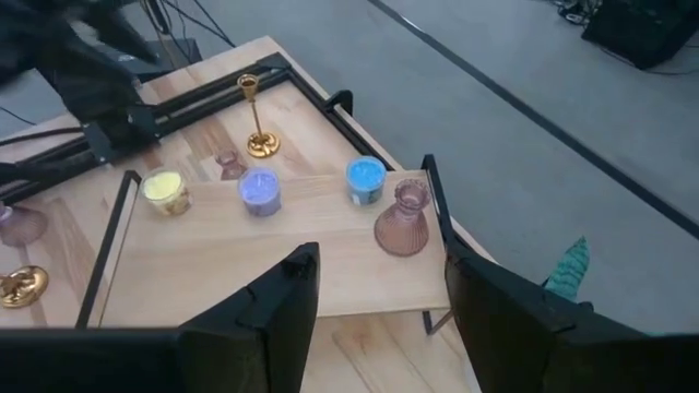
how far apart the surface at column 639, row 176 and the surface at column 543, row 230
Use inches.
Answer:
I'd say 25.0 inches.
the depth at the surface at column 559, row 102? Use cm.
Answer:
201.1 centimetres or so.
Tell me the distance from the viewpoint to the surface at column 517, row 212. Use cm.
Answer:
The camera is 162.2 centimetres from the surface at column 517, row 212.
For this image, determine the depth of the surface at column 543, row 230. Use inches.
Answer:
The surface at column 543, row 230 sits about 61.7 inches away.
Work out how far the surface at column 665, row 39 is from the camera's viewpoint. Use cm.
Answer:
194.8 centimetres or so.
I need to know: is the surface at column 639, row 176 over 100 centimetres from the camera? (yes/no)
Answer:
Yes
